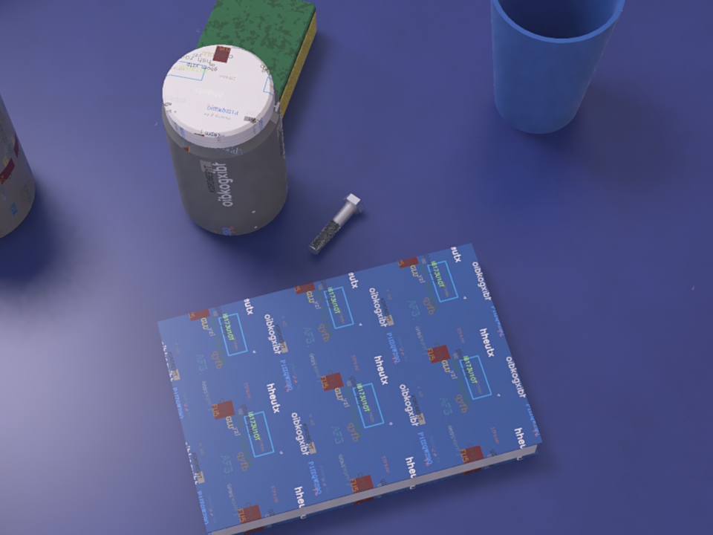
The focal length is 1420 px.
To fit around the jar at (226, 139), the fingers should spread 2.6 inches.
